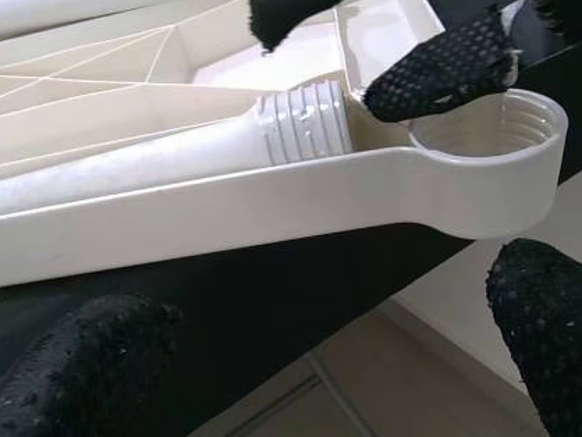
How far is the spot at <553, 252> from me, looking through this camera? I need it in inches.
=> 3.5 inches.
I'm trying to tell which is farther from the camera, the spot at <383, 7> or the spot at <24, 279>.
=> The spot at <383, 7>.
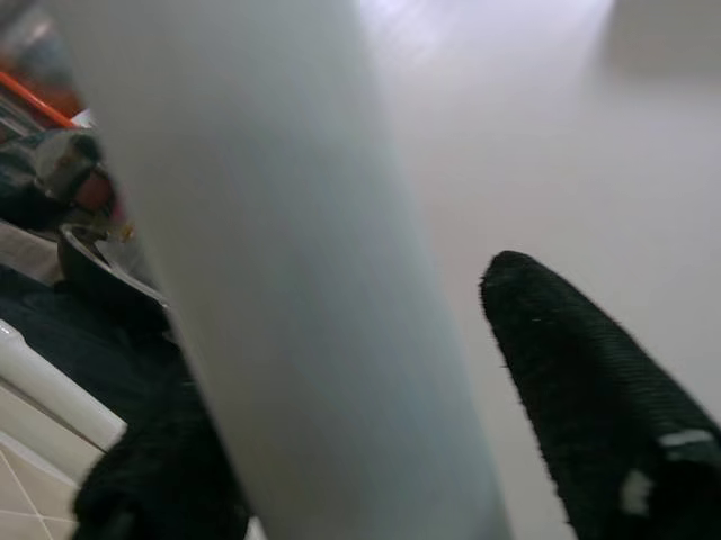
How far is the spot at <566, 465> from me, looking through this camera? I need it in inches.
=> 2.6 inches.
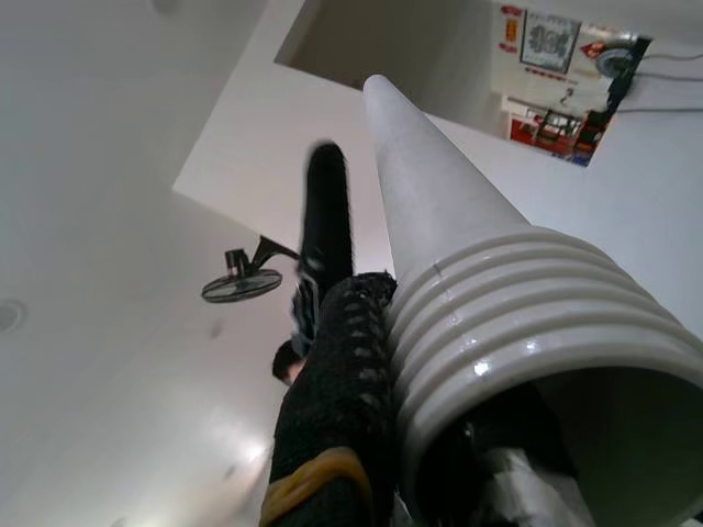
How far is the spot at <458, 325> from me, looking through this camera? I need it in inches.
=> 2.4 inches.
